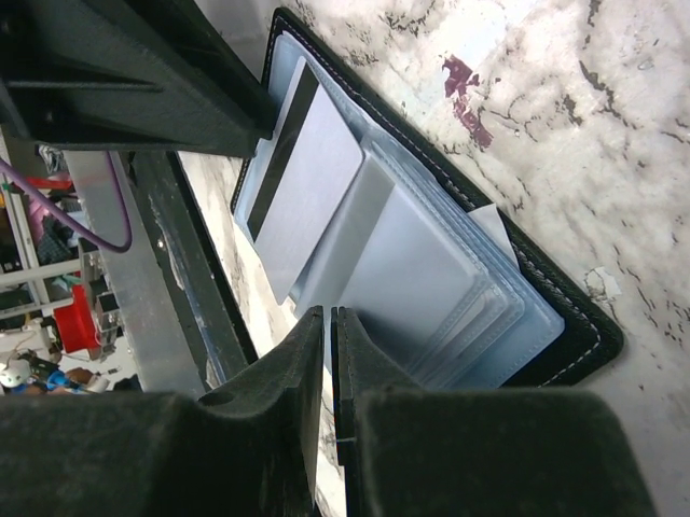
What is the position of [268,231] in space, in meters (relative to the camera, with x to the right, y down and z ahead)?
(-0.035, -0.013, 0.186)

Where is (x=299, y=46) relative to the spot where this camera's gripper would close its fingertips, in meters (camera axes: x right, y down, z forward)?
(-0.012, -0.096, 0.001)

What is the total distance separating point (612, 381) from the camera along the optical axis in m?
0.096

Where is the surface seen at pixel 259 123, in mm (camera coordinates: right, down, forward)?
(-36, -55, 168)

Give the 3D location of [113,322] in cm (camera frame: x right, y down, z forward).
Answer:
(-44.5, 11.6, 79.5)

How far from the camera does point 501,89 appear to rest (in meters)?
0.099

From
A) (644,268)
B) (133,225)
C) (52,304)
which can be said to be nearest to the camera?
(644,268)

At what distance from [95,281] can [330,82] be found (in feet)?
2.854

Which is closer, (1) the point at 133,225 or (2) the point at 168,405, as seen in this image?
(2) the point at 168,405

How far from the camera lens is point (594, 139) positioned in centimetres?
8.6

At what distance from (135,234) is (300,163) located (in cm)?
38.6

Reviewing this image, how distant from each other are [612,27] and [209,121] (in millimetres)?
122

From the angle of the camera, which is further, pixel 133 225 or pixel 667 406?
pixel 133 225

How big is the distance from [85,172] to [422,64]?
0.691m

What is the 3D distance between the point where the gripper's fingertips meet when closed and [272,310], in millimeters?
93

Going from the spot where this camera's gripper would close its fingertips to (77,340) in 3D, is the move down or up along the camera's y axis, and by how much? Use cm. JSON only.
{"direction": "down", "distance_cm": 16.0}

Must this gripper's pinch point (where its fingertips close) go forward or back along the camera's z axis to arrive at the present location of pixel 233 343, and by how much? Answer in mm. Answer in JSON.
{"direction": "forward", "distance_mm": 161}

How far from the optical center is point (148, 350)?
596 mm

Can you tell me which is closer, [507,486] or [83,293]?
[507,486]

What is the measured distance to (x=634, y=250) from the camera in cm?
8.6

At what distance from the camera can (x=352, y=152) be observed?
13.1cm

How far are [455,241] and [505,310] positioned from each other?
0.021 m

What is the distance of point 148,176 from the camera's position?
1.201 ft

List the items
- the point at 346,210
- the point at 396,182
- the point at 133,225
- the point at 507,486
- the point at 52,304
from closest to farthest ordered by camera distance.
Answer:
the point at 507,486 < the point at 396,182 < the point at 346,210 < the point at 133,225 < the point at 52,304

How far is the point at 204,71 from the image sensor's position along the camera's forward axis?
159 mm

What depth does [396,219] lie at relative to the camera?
0.122 m

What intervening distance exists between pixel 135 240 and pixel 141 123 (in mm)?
366
